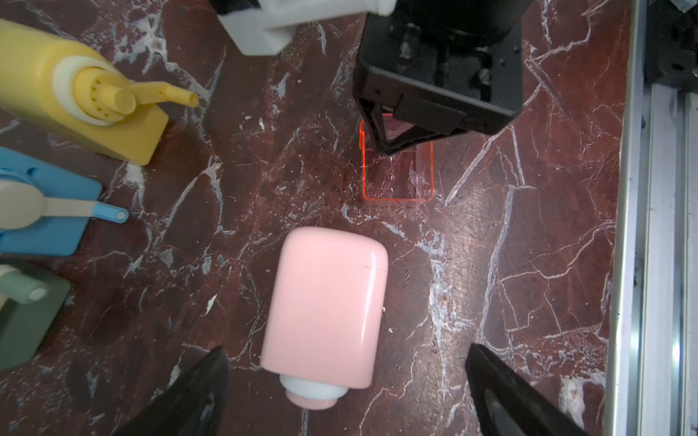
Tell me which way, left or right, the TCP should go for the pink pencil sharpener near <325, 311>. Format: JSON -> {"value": "left"}
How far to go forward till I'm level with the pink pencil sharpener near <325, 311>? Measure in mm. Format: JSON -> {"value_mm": 19}
